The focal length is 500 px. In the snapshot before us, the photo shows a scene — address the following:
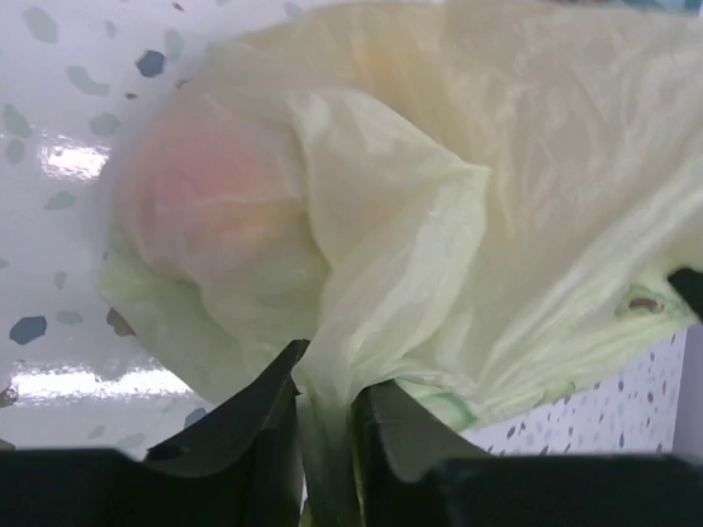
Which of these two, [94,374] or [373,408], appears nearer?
[373,408]

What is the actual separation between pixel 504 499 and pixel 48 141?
26.2 centimetres

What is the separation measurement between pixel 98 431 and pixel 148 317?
2.49 inches

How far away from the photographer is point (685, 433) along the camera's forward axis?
71.2 cm

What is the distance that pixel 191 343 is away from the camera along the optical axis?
266mm

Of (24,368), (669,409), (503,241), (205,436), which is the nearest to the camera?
(205,436)

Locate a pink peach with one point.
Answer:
[200,195]

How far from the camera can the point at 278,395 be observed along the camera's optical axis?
9.9 centimetres

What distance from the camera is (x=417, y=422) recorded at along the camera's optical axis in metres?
0.09

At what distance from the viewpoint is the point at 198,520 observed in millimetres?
48

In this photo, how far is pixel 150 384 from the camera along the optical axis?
0.27m

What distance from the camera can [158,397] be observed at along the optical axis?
27.0 centimetres

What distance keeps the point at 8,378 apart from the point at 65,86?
0.14m

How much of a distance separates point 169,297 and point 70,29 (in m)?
0.14

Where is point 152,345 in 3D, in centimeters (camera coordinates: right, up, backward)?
(-10.6, -4.4, -26.4)

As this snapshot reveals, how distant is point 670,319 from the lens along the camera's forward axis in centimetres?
29.5

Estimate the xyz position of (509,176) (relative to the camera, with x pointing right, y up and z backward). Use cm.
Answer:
(6.5, 3.5, -20.0)

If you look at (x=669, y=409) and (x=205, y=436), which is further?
(x=669, y=409)
